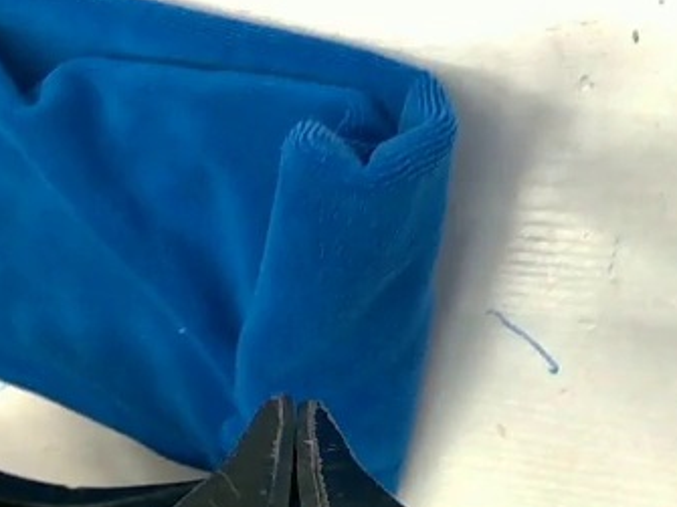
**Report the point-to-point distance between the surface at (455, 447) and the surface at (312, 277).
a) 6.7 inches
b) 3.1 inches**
b

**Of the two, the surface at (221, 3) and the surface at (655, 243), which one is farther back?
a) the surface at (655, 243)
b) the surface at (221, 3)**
b

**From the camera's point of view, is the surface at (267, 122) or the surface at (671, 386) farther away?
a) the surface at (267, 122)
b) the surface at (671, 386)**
a

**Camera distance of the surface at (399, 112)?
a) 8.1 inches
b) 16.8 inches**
a

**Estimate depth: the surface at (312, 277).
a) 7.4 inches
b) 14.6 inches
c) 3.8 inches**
a

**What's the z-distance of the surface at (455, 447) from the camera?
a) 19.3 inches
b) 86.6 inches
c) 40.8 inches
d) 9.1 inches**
d

